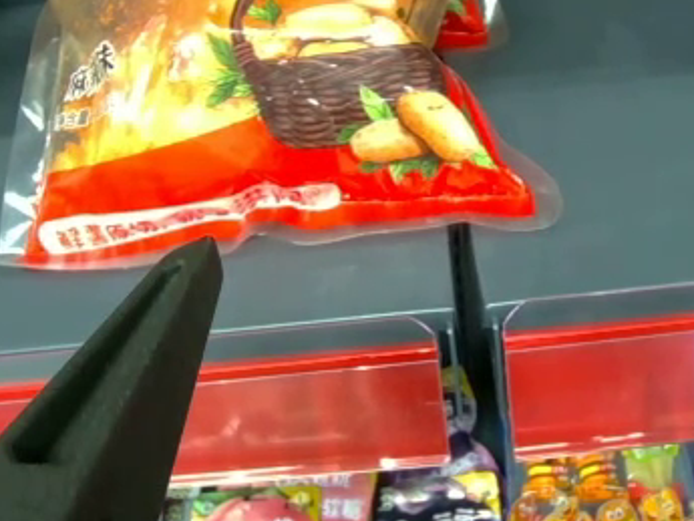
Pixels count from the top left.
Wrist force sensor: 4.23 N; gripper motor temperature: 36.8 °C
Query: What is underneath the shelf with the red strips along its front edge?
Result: Several colourful packets are below the shelf.
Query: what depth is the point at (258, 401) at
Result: 206 millimeters
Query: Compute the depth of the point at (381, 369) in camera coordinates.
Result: 196 millimeters
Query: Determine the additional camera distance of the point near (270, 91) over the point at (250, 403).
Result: 51 millimeters
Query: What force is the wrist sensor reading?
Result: 4.23 N
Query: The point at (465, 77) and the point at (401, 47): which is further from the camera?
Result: The point at (465, 77)
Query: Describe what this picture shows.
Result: A dark gripper finger reaches over a grey store shelf holding a shiny red and yellow snack packet, with red strips along the shelf edge and more colourful packets below.
